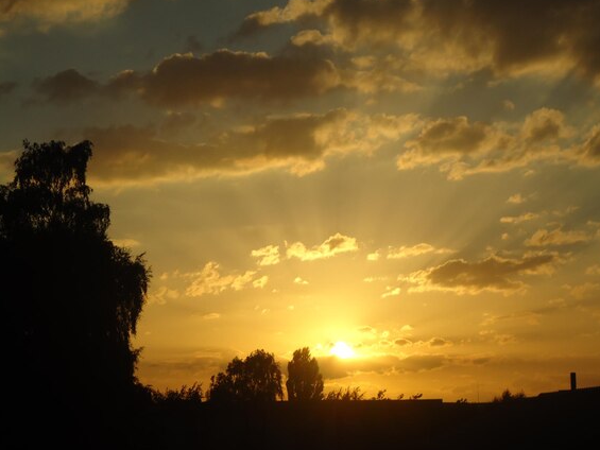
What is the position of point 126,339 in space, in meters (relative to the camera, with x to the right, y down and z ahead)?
(-9.31, 6.14, 40.76)

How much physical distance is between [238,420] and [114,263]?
21.4 metres

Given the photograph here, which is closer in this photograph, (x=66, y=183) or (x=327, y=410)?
(x=66, y=183)

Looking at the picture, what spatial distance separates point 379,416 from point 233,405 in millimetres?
11053

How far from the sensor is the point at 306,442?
181 ft

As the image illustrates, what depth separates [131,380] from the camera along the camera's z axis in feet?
119

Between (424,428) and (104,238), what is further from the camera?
(424,428)

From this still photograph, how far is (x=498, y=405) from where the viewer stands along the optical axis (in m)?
44.3

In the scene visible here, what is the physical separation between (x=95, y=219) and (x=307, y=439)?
24.6 metres

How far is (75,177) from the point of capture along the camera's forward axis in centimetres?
4138

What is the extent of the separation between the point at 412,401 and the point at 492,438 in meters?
17.1

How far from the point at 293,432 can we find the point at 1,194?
28.4 metres

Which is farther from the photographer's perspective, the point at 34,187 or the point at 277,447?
the point at 277,447

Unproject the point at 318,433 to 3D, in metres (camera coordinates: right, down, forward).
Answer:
(1.32, 15.25, 55.35)

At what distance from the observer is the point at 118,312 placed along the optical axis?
40335 millimetres

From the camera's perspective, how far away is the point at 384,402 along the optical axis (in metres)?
55.7

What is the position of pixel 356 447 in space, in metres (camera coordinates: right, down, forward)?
(3.91, 15.47, 52.64)

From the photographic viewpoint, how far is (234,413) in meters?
56.0

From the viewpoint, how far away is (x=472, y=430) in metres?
41.6

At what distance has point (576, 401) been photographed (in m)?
35.2

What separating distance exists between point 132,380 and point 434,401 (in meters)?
26.8
